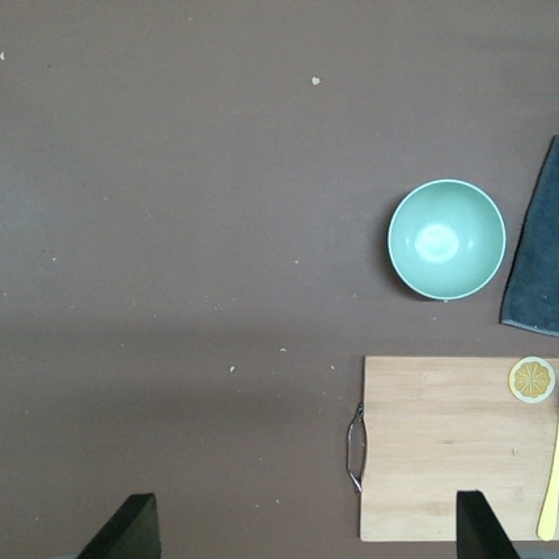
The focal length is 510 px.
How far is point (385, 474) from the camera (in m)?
0.630
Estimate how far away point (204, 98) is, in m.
0.590
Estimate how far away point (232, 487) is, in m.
0.633
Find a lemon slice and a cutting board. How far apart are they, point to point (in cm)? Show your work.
Lemon slice: at (532, 378), depth ~ 62.5 cm
Cutting board: at (448, 431), depth ~ 62.8 cm
Difference across the image ~ 12.2 cm
Depth difference = 62.8 - 62.5 = 0.3 cm
Straight-line distance = sqrt(difference across the image**2 + depth difference**2) = sqrt(12.2**2 + 0.3**2) = 12.2 cm
